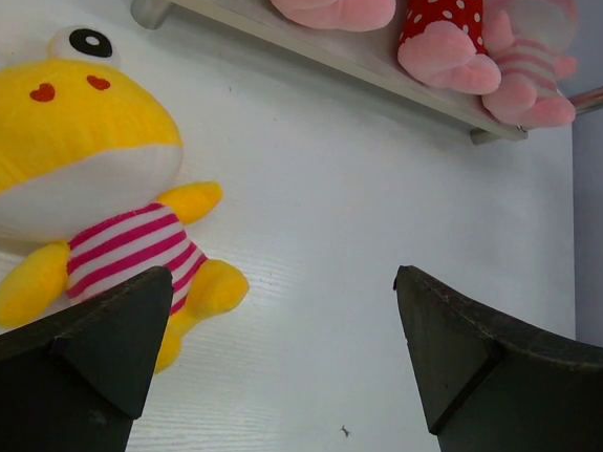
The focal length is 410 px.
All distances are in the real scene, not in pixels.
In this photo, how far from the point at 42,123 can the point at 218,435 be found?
240mm

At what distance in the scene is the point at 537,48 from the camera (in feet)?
1.427

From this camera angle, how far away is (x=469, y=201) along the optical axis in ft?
1.810

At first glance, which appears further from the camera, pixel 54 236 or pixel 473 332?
pixel 54 236

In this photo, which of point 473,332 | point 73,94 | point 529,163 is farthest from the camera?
point 529,163

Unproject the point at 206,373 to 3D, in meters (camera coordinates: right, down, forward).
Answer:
(-0.071, 0.110, 0.302)

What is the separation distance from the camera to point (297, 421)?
0.344 m

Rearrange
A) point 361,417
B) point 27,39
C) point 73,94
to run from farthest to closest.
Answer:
1. point 361,417
2. point 27,39
3. point 73,94

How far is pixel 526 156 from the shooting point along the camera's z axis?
2.225ft

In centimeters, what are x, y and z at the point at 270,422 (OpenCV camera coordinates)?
(-2.6, 15.9, 32.9)

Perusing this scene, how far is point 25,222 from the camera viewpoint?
200mm

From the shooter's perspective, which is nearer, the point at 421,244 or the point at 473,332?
the point at 473,332

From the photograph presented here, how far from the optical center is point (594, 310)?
0.739 metres

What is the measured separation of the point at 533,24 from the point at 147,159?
428 mm

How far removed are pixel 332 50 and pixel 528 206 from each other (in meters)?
0.485

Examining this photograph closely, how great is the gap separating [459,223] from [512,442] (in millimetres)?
489

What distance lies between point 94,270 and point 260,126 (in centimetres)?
19.7

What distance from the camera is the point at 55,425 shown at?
79mm

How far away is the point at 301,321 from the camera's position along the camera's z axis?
36.0cm

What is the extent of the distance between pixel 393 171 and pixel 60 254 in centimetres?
34.8

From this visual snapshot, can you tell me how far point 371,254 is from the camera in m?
0.424

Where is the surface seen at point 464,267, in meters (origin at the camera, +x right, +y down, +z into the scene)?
(0.208, 0.054, 0.525)

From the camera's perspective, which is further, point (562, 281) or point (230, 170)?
point (562, 281)
